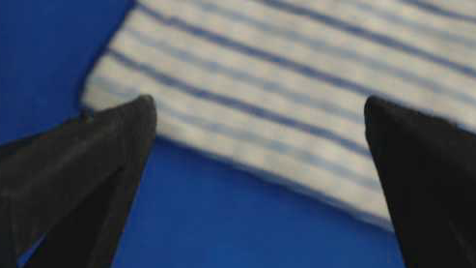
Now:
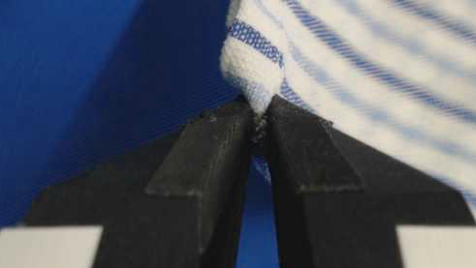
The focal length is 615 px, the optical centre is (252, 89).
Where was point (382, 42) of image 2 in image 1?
[187, 1]
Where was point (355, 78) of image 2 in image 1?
[166, 29]
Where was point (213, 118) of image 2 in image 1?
on the gripper
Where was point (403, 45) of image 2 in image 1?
[202, 4]
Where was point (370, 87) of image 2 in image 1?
[177, 35]
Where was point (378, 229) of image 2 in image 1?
on the gripper
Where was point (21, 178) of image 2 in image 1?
out of view
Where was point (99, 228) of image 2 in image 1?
on the gripper
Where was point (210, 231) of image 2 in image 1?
on the gripper
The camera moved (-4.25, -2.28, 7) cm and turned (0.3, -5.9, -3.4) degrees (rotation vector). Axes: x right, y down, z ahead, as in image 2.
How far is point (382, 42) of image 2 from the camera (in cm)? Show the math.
In image 1: (187, 1)
Lens distortion: small
Corrected for the turn = (187, 1) rotated by (-0.3, 5.9, 3.4) degrees = (256, 3)
Parallax in x = 256 - 382 = -126 px
Pixels from centre = 256 - 252 = 4 px
Depth = (focal length × move right - pixels from centre × move ahead) / parallax = (615 × (-4.25) - 4 × 7) / (-126) = (-2613.75 - 28) / (-126) = -2641.75 / (-126) = 21.0 cm
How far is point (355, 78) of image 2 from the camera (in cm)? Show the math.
In image 1: (166, 29)
Lens distortion: small
Corrected for the turn = (166, 29) rotated by (-0.3, 5.9, 3.4) degrees = (233, 30)
Parallax in x = 233 - 355 = -122 px
Pixels from centre = 233 - 252 = -19 px
Depth = (focal length × move right - pixels from centre × move ahead) / parallax = (615 × (-4.25) - (-19) × 7) / (-122) = (-2613.75 - (-133)) / (-122) = -2480.75 / (-122) = 20.3 cm
